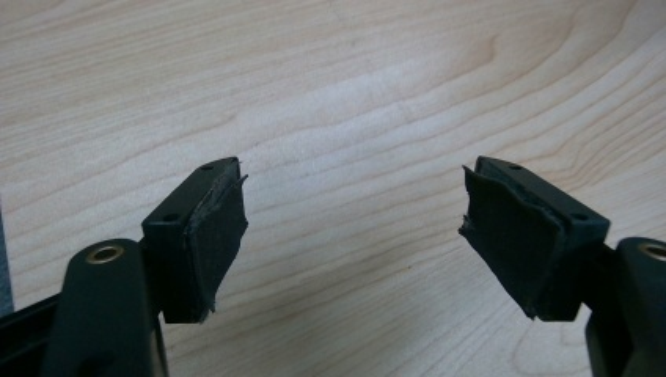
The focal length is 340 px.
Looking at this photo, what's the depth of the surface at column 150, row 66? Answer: 14.8 centimetres
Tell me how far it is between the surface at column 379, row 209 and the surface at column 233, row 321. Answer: 6.6 centimetres
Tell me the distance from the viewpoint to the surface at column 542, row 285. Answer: 7.6 centimetres
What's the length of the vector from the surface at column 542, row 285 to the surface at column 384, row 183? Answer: 7.1 centimetres
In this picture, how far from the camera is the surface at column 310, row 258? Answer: 12.5 centimetres
